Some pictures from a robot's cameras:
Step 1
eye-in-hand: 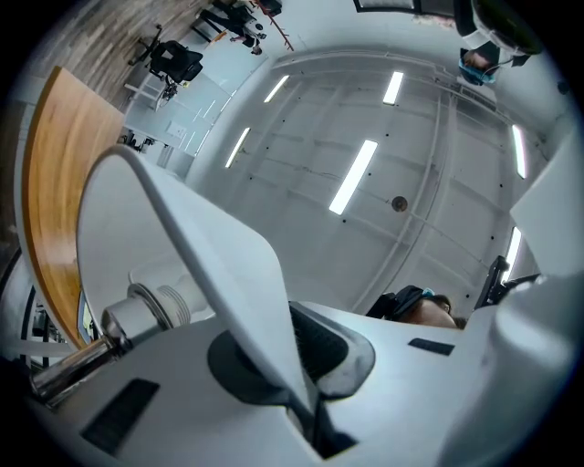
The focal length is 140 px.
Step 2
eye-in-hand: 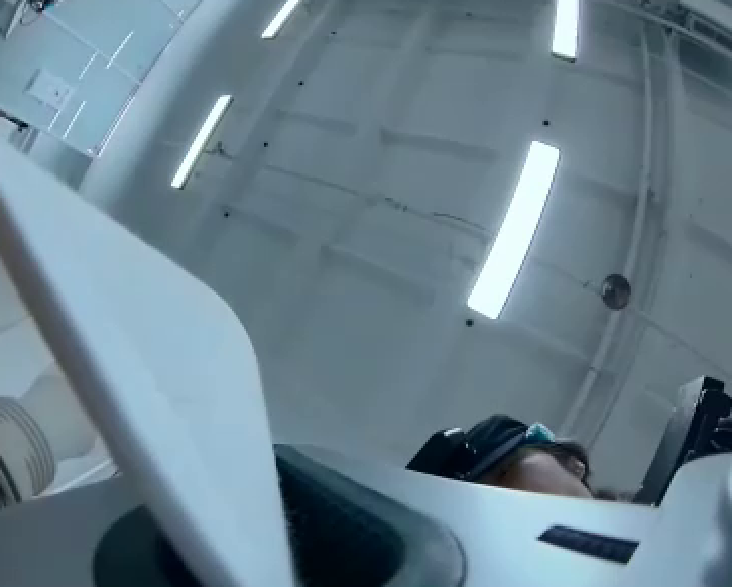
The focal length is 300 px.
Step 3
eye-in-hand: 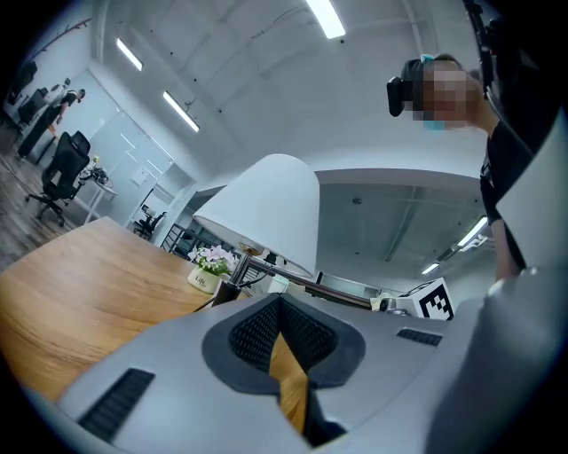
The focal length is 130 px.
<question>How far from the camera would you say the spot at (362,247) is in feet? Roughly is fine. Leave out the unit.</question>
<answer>14</answer>
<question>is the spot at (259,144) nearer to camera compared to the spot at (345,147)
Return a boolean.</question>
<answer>False</answer>
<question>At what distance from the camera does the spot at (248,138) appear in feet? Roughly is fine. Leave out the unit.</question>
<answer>10</answer>
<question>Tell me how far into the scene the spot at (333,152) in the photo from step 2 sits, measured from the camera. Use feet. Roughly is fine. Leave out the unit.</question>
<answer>10</answer>
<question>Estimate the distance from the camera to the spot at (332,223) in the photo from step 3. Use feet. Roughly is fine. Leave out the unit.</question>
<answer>13</answer>
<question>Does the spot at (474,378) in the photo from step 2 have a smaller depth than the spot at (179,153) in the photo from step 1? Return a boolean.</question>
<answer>True</answer>
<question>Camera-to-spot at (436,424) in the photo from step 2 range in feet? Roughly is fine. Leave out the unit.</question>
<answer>8</answer>
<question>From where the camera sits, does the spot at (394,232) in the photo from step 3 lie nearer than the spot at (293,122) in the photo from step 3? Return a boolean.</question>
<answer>False</answer>
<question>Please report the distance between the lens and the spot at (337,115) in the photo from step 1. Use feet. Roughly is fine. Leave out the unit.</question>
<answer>9</answer>
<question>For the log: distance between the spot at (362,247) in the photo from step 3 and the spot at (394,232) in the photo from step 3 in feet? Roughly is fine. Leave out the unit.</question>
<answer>5</answer>
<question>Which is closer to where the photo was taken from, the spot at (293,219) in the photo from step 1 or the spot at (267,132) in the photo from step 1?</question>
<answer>spot at (293,219) in the photo from step 1</answer>
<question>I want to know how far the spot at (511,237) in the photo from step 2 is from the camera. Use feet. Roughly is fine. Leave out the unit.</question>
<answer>6</answer>
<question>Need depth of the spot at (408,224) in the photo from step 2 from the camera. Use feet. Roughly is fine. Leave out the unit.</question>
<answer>9</answer>
